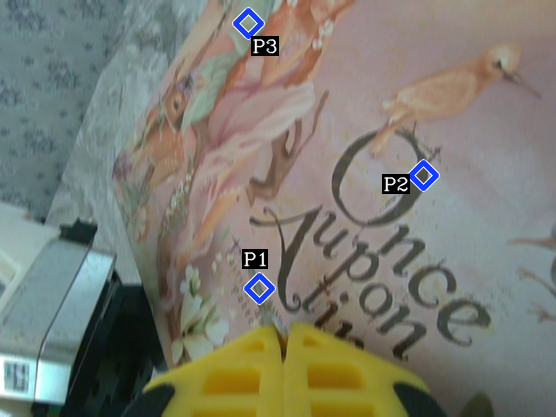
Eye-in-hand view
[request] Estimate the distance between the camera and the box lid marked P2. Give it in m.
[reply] approximately 0.085 m
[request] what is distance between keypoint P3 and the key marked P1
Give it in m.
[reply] approximately 0.107 m
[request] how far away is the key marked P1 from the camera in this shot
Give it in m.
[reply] approximately 0.115 m
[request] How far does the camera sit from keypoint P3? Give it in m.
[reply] approximately 0.146 m
